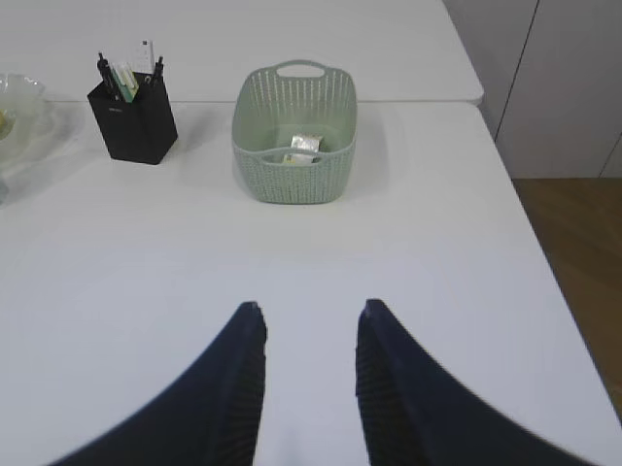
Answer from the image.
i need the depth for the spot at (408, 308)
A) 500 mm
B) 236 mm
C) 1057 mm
A) 500 mm
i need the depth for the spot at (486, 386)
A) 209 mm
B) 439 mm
B) 439 mm
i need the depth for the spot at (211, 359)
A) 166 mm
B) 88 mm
B) 88 mm
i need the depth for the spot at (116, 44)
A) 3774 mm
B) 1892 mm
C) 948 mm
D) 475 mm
C) 948 mm
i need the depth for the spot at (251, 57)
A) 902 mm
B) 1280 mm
A) 902 mm
